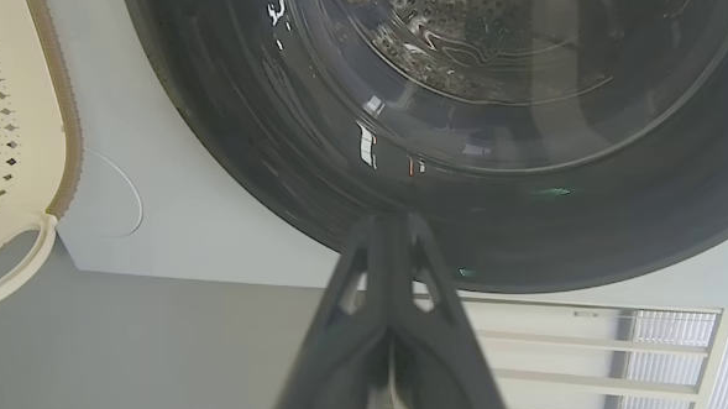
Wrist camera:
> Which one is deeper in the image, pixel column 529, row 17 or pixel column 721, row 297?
pixel column 721, row 297
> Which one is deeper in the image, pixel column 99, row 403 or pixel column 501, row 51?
pixel column 99, row 403
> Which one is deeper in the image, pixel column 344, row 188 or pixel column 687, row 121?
pixel column 344, row 188
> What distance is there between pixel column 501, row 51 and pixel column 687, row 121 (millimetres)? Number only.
129
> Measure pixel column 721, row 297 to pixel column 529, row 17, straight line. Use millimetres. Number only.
270
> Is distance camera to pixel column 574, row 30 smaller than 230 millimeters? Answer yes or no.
no
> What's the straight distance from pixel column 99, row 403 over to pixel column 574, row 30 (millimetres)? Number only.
645
